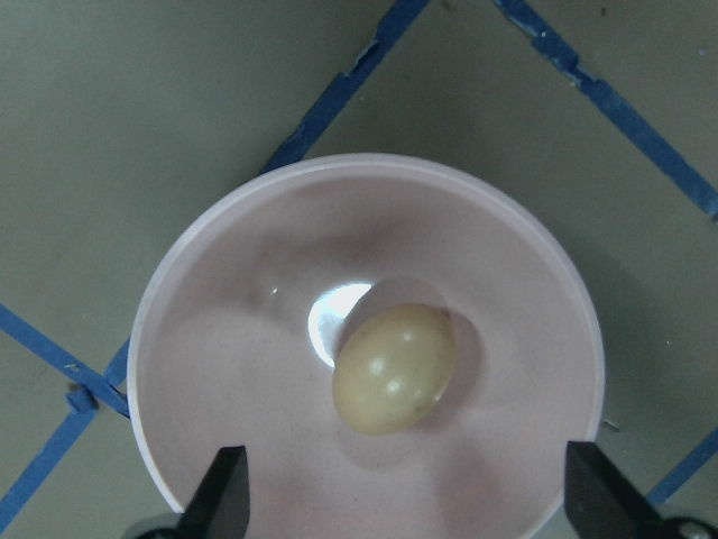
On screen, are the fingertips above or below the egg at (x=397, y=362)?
The fingertips appear below the egg at (x=397, y=362) in the image.
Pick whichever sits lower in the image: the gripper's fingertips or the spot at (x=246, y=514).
In the image, the spot at (x=246, y=514) appears lower than the gripper's fingertips.
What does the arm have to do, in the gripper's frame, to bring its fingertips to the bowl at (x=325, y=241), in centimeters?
Move the gripper 2.7 cm to the left, 6.4 cm up and 5.3 cm forward.
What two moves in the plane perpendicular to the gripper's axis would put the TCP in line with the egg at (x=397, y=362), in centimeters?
Aligning the claw with the egg at (x=397, y=362) in the gripper's frame takes 0.1 cm to the right and 2.0 cm up.
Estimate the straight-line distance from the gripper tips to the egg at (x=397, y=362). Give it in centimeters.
4.0 cm in a straight line.
